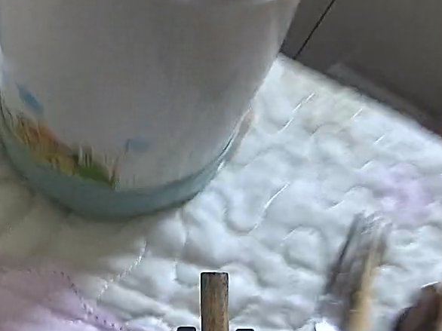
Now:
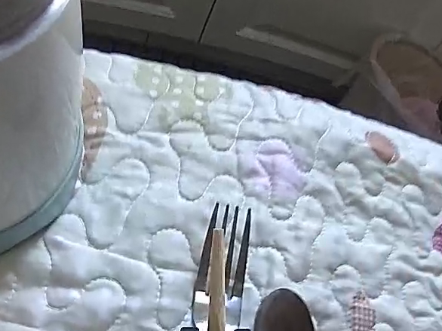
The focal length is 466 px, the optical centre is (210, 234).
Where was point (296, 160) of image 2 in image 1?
[423, 190]
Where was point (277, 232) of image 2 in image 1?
[399, 255]
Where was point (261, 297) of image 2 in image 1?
[379, 314]
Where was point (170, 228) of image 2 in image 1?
[307, 228]
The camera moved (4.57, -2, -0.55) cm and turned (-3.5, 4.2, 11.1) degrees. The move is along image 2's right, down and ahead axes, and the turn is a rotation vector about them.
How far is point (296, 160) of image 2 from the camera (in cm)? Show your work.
In image 1: (423, 190)
Lens distortion: too large to triangulate
Depth by eye ~ 25.5 cm
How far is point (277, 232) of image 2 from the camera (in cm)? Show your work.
In image 1: (399, 255)
Lens distortion: too large to triangulate
Depth by eye ~ 23.5 cm
